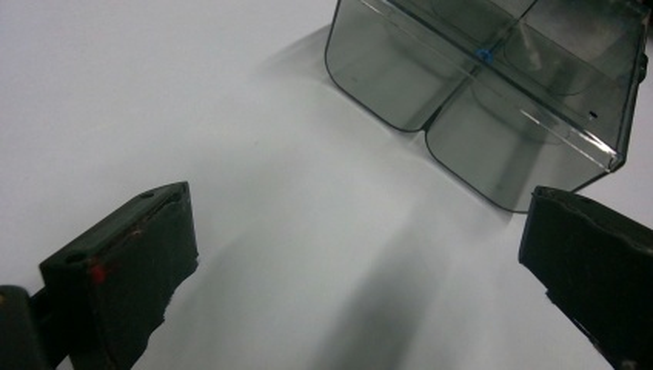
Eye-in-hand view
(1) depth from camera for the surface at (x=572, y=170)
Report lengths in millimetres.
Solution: 123 mm.
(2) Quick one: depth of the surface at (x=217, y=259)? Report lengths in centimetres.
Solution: 11.1 cm.
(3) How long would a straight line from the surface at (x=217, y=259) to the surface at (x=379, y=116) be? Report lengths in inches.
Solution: 4.0 in.
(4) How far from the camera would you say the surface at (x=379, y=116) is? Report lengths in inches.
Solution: 6.5 in.
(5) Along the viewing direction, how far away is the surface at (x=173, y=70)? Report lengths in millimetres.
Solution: 148 mm.
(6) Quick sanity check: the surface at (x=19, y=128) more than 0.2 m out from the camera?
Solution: No.
